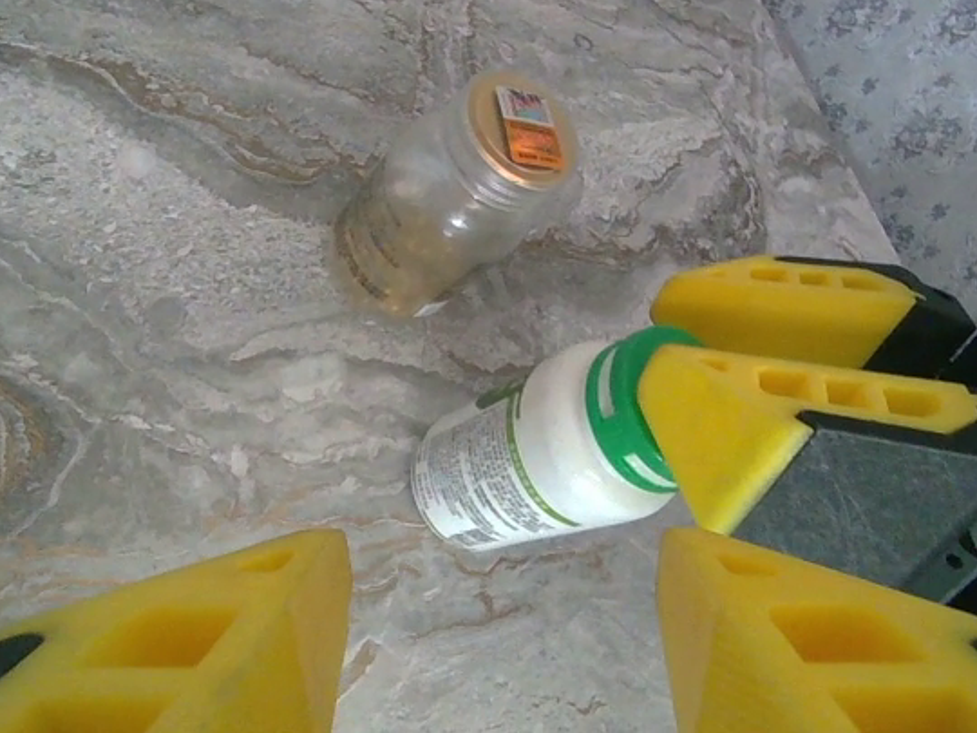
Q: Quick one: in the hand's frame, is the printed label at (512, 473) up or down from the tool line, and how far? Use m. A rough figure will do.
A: The TCP, moving up or down in the gripper frame to center on the printed label at (512, 473), needs to go 0.05m down.
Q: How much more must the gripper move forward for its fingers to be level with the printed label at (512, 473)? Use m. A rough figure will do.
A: The fingertips would come level with the printed label at (512, 473) after a forward move of 0.08m.
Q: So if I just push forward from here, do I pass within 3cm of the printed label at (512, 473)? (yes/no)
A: no
